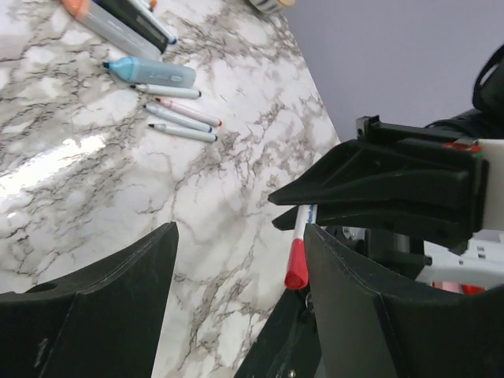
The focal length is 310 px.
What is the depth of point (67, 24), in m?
0.264
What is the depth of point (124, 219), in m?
0.267
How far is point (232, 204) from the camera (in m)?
0.373
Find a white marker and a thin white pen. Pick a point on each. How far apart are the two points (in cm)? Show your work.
White marker: pixel (160, 112), depth ≈ 31.2 cm
Thin white pen: pixel (154, 21), depth ≈ 32.4 cm
Offset across the image ≈ 10.0 cm
Depth offset = 32.4 - 31.2 = 1.2 cm
Distance = √(offset across the image² + depth offset²) = √(10.0² + 1.2²) = 10.1 cm
